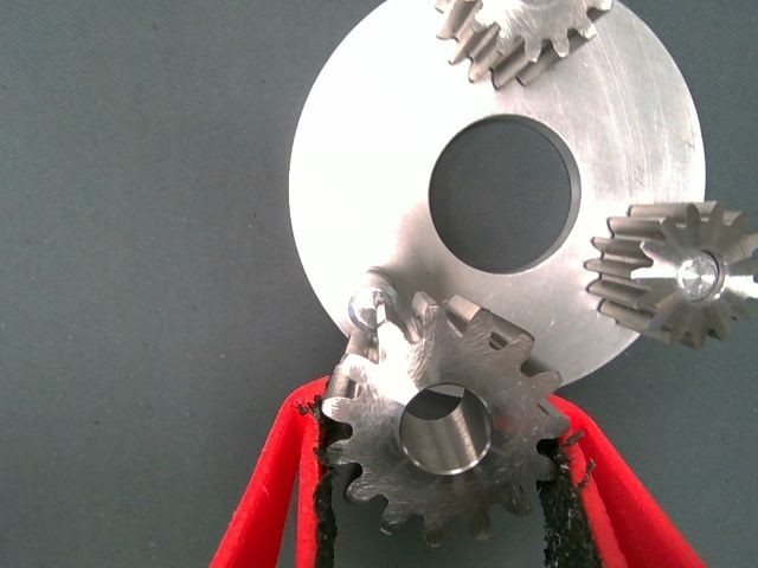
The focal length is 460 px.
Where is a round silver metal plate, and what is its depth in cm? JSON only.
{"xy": [387, 103], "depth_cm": 14.2}
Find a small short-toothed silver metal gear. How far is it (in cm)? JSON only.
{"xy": [678, 266], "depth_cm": 13.2}
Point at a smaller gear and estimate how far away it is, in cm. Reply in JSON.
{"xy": [512, 38], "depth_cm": 11.7}
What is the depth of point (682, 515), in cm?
18.7
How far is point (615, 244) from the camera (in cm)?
14.8
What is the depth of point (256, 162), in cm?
14.8
